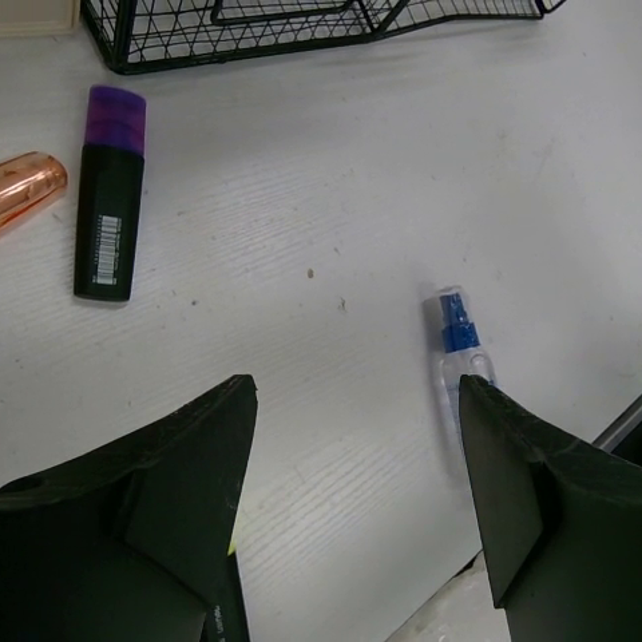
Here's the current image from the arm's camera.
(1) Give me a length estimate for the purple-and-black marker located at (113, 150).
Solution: 10.6 centimetres.
